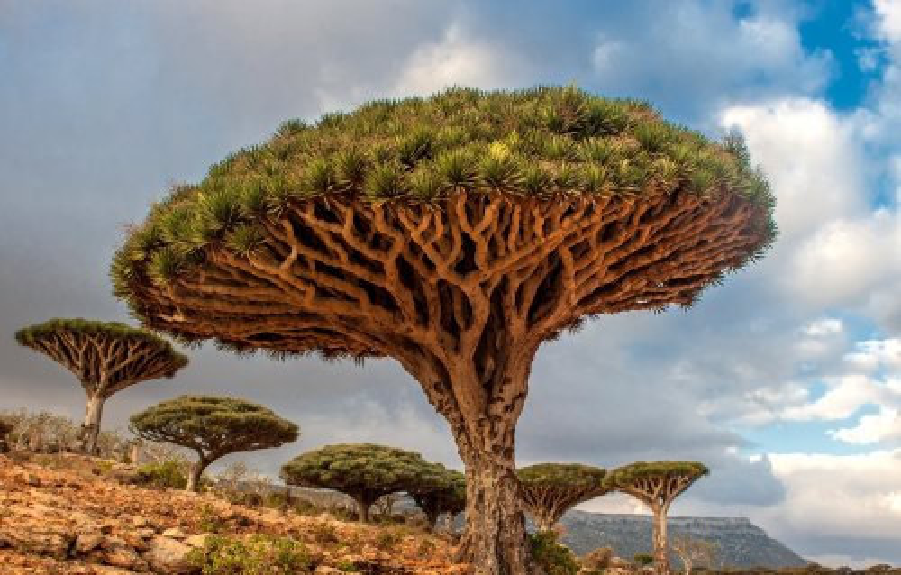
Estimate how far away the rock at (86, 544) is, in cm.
1082.8
